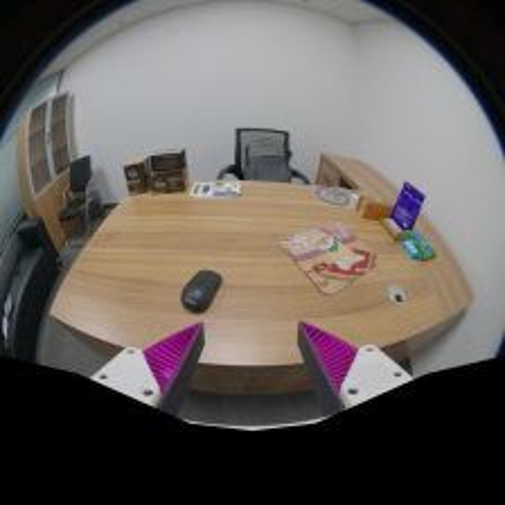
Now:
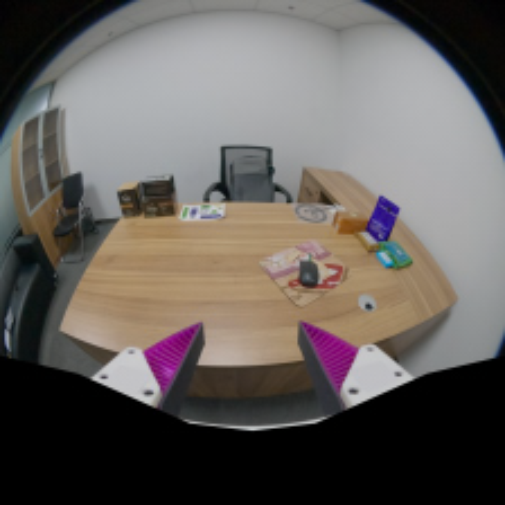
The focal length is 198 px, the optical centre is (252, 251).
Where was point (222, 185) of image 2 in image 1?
[236, 168]
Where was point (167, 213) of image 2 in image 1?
[177, 188]
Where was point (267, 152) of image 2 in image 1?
[284, 136]
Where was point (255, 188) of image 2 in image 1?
[272, 171]
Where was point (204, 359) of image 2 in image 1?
[207, 357]
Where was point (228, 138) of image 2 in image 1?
[243, 122]
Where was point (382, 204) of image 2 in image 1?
[406, 190]
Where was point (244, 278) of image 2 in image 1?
[262, 259]
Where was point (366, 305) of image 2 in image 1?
[395, 296]
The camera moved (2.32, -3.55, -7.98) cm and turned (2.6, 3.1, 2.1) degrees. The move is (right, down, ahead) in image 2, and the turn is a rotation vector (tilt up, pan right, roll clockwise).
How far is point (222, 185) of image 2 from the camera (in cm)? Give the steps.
In image 1: (236, 168)
Lens distortion: too large to triangulate
Depth by eye ≈ 150.2 cm
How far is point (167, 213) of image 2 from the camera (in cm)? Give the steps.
In image 1: (177, 188)
Lens distortion: too large to triangulate
Depth by eye ≈ 79.5 cm
